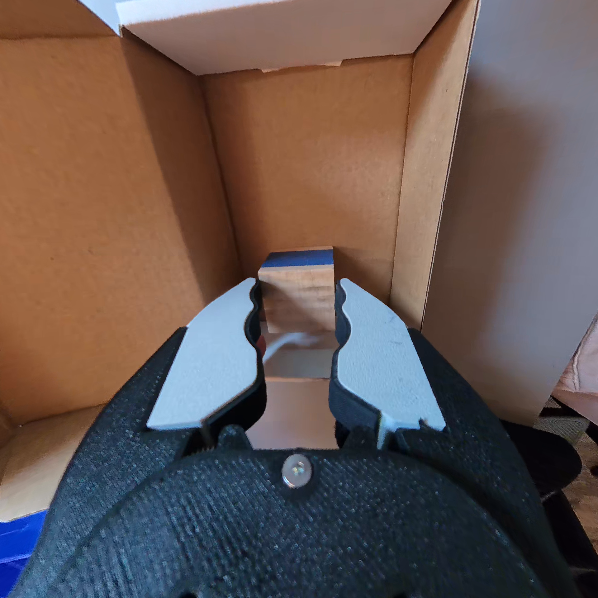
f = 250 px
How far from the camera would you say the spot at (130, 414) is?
About 6.3 centimetres.

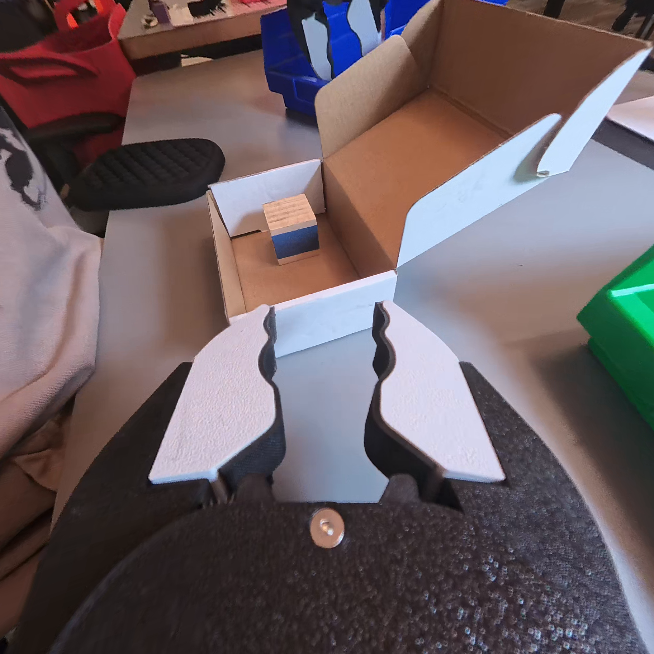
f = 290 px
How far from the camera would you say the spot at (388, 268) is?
About 18.6 centimetres.

